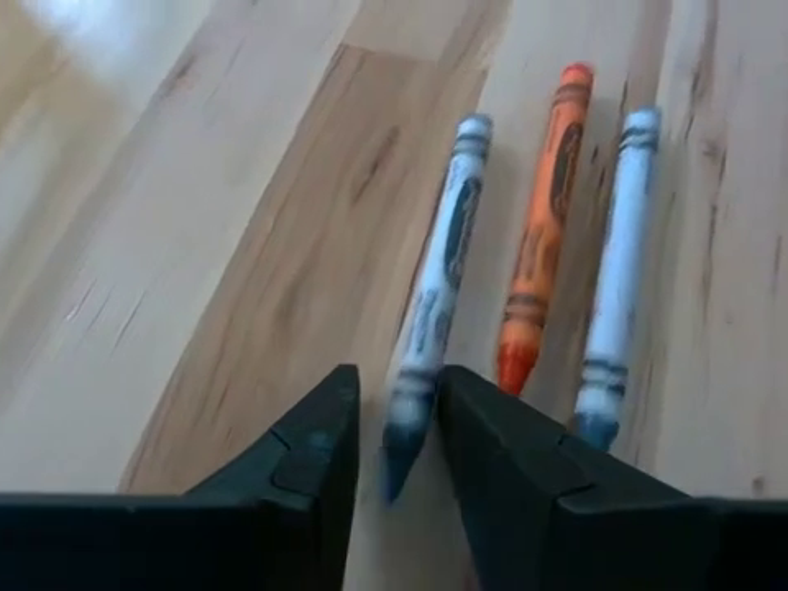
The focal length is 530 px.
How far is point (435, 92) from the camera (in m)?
0.144
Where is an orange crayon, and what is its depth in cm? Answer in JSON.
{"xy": [555, 173], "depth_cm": 12.3}
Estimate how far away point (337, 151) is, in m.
0.138
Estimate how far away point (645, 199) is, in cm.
12.0
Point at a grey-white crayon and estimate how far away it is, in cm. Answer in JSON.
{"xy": [409, 416], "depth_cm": 10.4}
